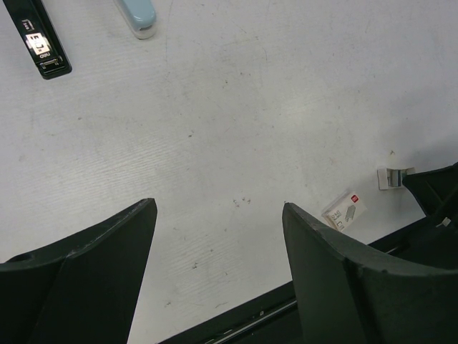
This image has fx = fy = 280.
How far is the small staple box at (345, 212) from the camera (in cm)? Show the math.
Physical size ≈ 3.5 cm
Opposite edges: (334, 201), (354, 221)
Size in the image = √((354 − 334)² + (221 − 201)²) = 28 px
Distance = focal length × physical size / size in the image = 280 × 3.5 / 28 = 35.0 cm
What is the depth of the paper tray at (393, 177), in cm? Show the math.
Physical size ≈ 2.9 cm
Opposite edges: (396, 168), (396, 188)
Size in the image = 188 − 168 = 20 px
Distance = focal length × physical size / size in the image = 280 × 2.9 / 20 = 40.6 cm
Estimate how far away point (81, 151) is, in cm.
31.1
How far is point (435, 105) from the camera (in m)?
0.432
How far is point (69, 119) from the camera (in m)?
0.311
